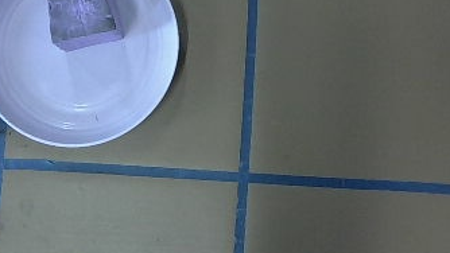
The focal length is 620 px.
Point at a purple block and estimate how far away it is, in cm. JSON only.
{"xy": [84, 12], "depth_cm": 56.5}
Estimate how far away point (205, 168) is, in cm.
61.5
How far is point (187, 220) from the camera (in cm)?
60.8
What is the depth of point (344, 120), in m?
0.624
